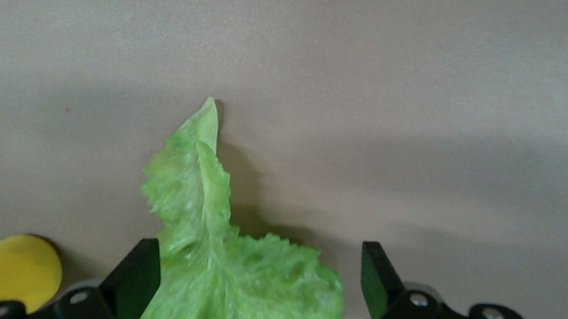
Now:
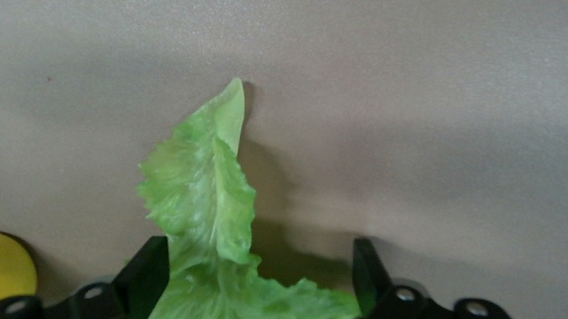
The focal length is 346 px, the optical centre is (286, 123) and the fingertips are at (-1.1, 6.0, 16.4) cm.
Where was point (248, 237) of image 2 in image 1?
[227, 209]
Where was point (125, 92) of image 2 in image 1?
[127, 116]
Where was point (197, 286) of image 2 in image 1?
[194, 260]
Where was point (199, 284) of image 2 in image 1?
[196, 258]
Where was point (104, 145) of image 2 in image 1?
[113, 158]
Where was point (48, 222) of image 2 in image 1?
[70, 223]
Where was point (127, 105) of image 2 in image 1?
[130, 126]
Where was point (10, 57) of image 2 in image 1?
[35, 95]
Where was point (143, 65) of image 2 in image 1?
[141, 95]
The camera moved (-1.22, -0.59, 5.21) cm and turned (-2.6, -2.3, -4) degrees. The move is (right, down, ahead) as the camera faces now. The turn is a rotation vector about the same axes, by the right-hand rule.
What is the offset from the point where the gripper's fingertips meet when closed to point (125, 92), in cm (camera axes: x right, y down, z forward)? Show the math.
In image 1: (127, 116)
Lens distortion: small
Without the rotation = (127, 116) rotated by (2.6, 2.3, 4) degrees = (145, 90)
Shift in x = 145 - 125 = 20 px
Pixels from centre = 145 - 286 = -141 px
Depth = (focal length × move right - pixels from centre × move ahead) / shift = (346 × (-1.22) - (-141) × 5.21) / 20 = (-422.12 - (-734.61)) / 20 = 312.49 / 20 = 15.6 cm
Right of the camera = (x - centre x) × depth / focal length = (125 - 286) × 15.6 / 346 = -7.3 cm
Down from the camera = (y - centre y) × depth / focal length = (92 - 123) × 15.6 / 346 = -1.4 cm
Offset = (right, down, depth) - fingertips = (-7.3, -1.4, 15.6) - (-1.1, 6.0, 16.4) = (-6.2, -7.4, -0.8) cm
Between the fingers? no
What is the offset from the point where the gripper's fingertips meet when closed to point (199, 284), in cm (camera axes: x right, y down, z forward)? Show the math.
In image 1: (196, 258)
Lens distortion: small
Without the rotation = (196, 258) rotated by (2.6, 2.3, 4) degrees = (204, 233)
Shift in y = 233 - 284 = -51 px
Pixels from centre = 233 - 123 = 110 px
Depth = (focal length × move down - pixels from centre × move ahead) / shift = (346 × (-0.59) - 110 × 5.21) / (-51) = (-204.14 - 573.1) / (-51) = -777.24 / (-51) = 15.2 cm
Right of the camera = (x - centre x) × depth / focal length = (199 - 286) × 15.2 / 346 = -3.8 cm
Down from the camera = (y - centre y) × depth / focal length = (284 - 123) × 15.2 / 346 = 7.1 cm
Offset = (right, down, depth) - fingertips = (-3.8, 7.1, 15.2) - (-1.1, 6.0, 16.4) = (-2.7, 1.1, -1.2) cm
Between the fingers? maybe
